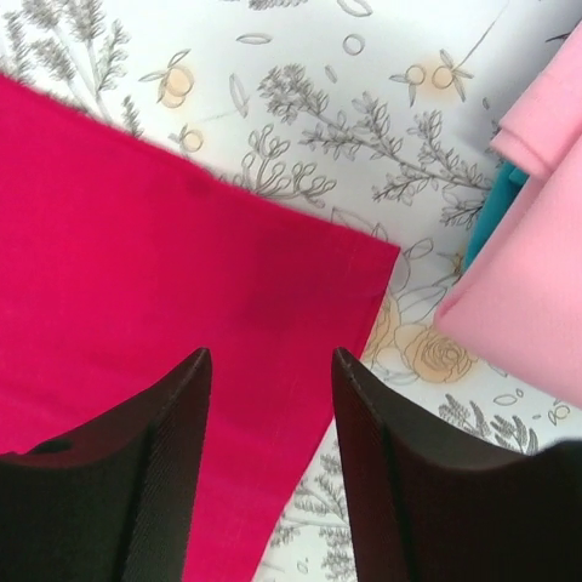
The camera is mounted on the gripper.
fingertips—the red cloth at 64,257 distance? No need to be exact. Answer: approx 10 centimeters
